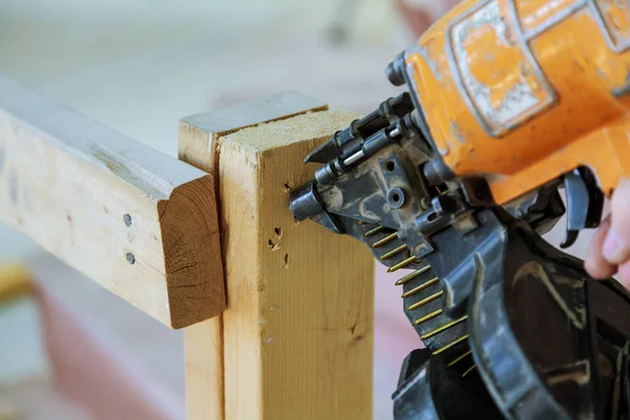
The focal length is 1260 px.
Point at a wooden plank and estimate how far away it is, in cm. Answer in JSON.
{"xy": [288, 286], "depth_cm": 76.1}
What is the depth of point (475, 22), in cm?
60.9
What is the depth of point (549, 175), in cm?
61.6
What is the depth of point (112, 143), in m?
0.784
